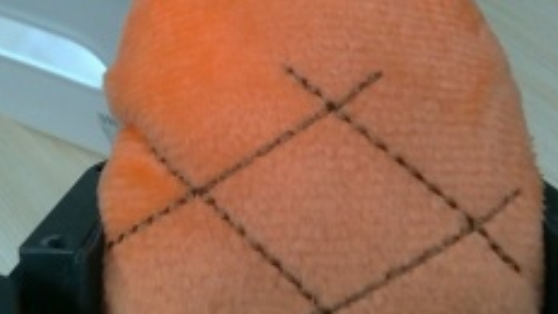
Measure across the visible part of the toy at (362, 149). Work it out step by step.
True size ≈ 5.9 cm
Endpoints: (114, 149), (532, 149)
Size in pixels = 532 - 114 = 418 px
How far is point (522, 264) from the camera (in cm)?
6.8
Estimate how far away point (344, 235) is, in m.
0.066
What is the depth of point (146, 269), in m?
0.070
